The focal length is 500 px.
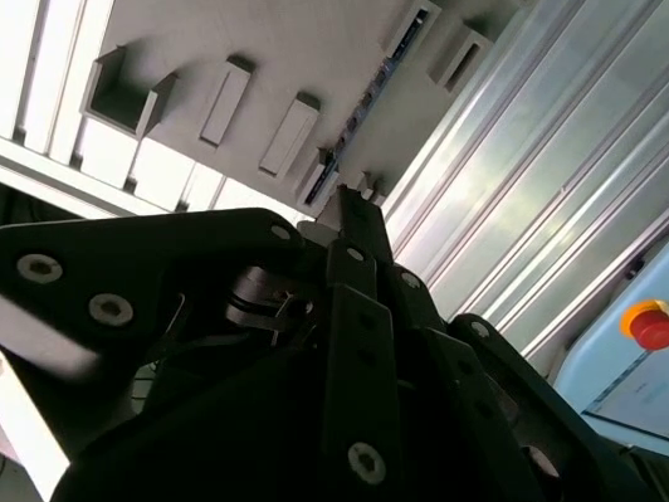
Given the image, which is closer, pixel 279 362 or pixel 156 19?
pixel 279 362

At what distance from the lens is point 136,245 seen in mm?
89

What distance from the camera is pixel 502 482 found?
0.072 metres

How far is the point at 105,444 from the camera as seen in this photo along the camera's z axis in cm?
6.0

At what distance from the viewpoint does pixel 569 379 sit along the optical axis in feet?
1.342

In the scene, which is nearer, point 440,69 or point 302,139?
point 440,69

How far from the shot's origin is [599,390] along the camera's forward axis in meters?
0.418

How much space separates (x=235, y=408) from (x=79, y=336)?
2.4 centimetres

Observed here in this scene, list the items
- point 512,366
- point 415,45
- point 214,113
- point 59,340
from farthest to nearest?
point 214,113
point 415,45
point 512,366
point 59,340

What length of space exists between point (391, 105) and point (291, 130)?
0.066m

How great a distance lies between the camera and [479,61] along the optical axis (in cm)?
28.6

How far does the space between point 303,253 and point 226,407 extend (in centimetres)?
5.0

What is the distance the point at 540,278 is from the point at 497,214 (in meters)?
0.072

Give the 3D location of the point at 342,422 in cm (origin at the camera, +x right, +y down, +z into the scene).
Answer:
(0.1, 2.4, 7.0)

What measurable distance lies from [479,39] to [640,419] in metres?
0.364

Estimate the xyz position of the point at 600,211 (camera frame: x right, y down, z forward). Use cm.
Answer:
(19.4, -2.8, 36.9)

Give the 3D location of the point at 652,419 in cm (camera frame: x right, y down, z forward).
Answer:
(27.9, 14.8, 44.2)

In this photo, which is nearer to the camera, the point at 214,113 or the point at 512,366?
the point at 512,366

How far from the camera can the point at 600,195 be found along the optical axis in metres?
0.363

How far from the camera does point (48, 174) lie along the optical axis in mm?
351

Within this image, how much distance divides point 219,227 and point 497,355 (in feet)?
0.230

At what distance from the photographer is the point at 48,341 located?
68mm

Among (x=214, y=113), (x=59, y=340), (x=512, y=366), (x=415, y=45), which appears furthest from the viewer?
(x=214, y=113)
